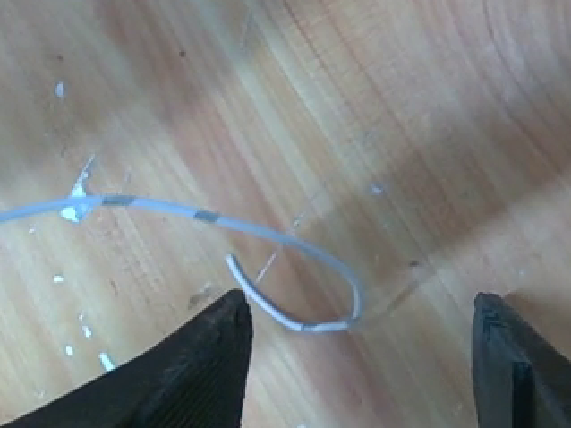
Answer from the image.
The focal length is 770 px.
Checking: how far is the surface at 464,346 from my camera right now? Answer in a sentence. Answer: The depth is 15.4 cm.
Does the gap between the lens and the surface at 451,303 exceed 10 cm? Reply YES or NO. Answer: YES
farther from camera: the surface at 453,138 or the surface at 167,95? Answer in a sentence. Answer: The surface at 167,95, it's more distant.
